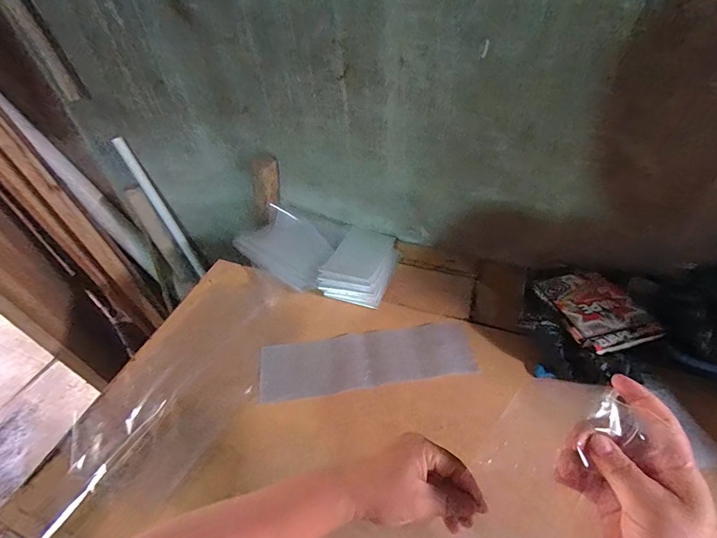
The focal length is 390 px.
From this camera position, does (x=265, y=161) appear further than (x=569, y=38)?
Yes

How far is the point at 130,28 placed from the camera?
0.782 metres

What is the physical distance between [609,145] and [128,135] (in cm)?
110.7

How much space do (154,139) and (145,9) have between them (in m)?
0.357

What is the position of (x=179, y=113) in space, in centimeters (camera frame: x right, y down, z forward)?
(-43.6, -37.8, 94.1)

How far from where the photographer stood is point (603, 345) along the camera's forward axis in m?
0.601

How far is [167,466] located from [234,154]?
69.0 centimetres

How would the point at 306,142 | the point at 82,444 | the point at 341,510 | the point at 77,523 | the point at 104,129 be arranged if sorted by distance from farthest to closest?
the point at 104,129, the point at 306,142, the point at 82,444, the point at 77,523, the point at 341,510

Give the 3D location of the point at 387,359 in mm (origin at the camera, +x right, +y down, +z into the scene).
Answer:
(50, 158, 673)

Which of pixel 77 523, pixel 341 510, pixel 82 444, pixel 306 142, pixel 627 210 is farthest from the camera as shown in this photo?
pixel 306 142

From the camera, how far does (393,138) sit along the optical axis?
741 mm

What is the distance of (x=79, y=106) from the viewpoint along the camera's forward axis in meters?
0.958

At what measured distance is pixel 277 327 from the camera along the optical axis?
0.716 m

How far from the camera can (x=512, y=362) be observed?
0.648m

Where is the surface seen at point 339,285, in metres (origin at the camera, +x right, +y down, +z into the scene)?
(-0.038, 0.034, 0.782)

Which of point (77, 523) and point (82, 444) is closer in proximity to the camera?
point (77, 523)

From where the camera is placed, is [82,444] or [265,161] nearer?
[82,444]

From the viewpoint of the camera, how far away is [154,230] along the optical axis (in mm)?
1236

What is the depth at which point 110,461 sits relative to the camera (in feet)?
1.808

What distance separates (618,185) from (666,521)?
1.835 feet

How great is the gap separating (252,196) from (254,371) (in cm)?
49.5

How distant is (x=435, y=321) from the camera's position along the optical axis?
733 millimetres

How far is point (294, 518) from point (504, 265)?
651 millimetres
